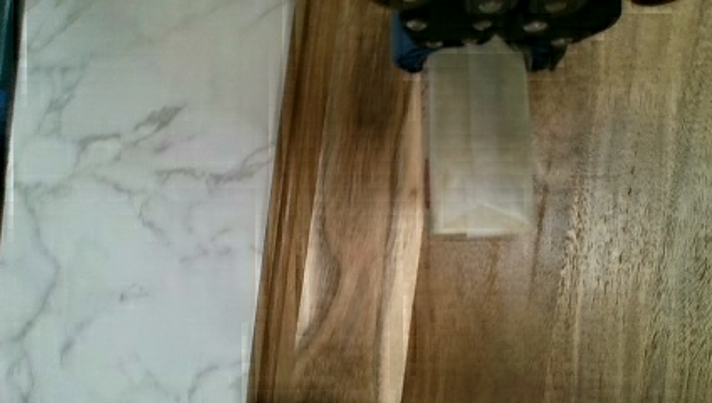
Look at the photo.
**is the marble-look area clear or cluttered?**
Clear

**Can you estimate how far point (118, 36) is from the marble counter at (126, 209)? Use inches.**
roughly 4 in

**How far does point (303, 281) sit from point (34, 276)? Use inches.**
Estimated: 8 in.

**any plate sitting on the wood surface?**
No, no plate there

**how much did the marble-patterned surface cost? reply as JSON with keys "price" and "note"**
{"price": null, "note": "can't tell the price from the photo"}

